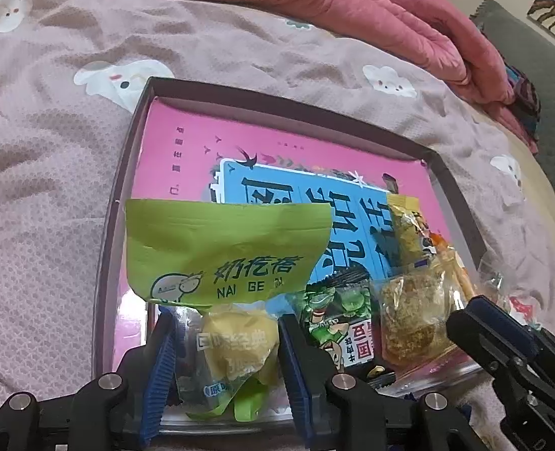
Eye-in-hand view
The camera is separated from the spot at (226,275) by 10 centimeters.
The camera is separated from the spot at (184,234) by 9 centimeters.
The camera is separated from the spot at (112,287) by 13 centimeters.
